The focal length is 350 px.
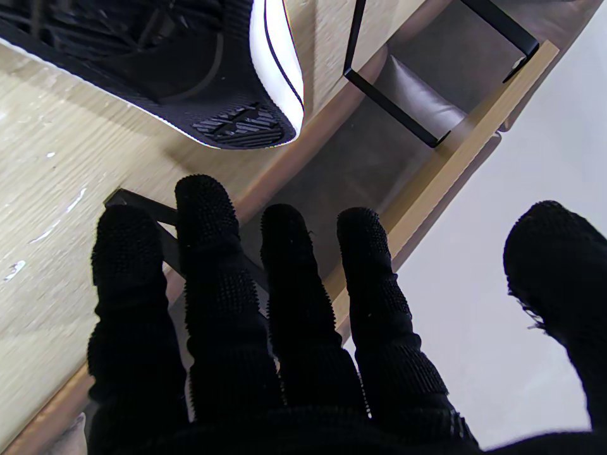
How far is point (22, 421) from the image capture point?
377mm

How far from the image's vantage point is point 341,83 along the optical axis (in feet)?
1.48

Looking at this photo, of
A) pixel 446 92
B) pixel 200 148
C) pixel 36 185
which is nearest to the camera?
pixel 36 185

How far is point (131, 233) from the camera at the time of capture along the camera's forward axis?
0.323 feet

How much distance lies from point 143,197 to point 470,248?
0.38 metres

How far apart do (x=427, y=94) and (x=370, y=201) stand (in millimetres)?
177

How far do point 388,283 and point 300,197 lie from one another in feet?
1.14

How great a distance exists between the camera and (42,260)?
214 millimetres

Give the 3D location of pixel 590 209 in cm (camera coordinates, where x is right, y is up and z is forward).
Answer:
(37.2, 2.3, 44.0)

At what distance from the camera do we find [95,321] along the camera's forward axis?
35.6 cm

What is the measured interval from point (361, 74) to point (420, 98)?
0.09m

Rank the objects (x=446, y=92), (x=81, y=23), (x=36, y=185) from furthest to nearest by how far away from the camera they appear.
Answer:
(x=446, y=92) → (x=36, y=185) → (x=81, y=23)

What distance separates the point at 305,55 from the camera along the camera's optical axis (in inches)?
12.02

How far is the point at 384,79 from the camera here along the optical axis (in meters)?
0.48

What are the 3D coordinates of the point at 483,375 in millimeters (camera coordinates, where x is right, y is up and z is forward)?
(213, -175, 407)

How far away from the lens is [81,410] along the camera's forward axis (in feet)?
1.35

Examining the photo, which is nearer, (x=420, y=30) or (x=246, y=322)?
(x=246, y=322)

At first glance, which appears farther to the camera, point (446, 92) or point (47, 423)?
point (446, 92)

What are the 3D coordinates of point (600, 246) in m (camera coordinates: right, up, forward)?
(0.062, -0.004, 0.071)

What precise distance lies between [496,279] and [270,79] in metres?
0.41

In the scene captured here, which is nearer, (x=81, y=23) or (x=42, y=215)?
(x=81, y=23)

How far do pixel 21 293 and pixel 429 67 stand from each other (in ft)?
1.74

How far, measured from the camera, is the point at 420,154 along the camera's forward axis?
1.537ft
